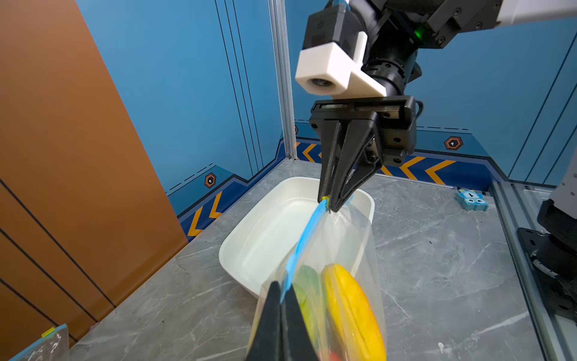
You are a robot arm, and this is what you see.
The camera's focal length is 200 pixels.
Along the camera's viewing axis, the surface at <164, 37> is 464 millimeters out.
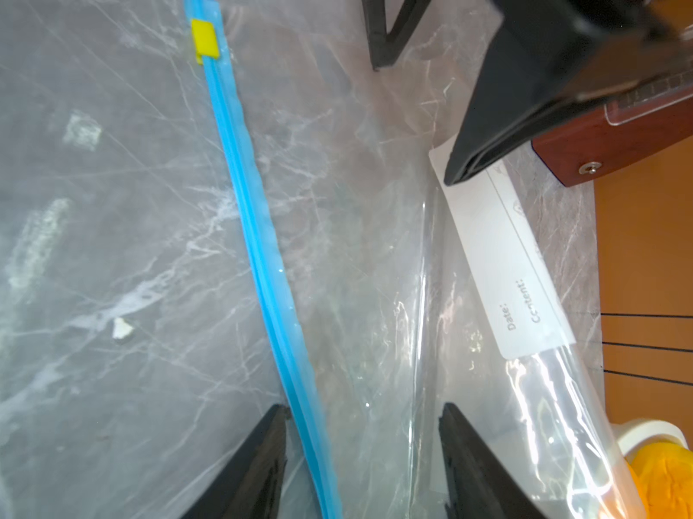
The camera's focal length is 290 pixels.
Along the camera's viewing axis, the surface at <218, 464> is 120 millimeters out.
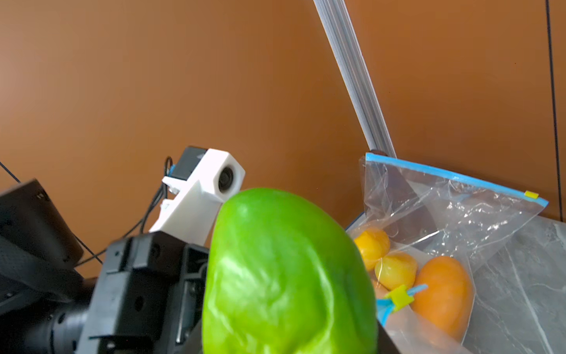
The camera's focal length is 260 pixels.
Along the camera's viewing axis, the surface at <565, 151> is 379 millimeters out.
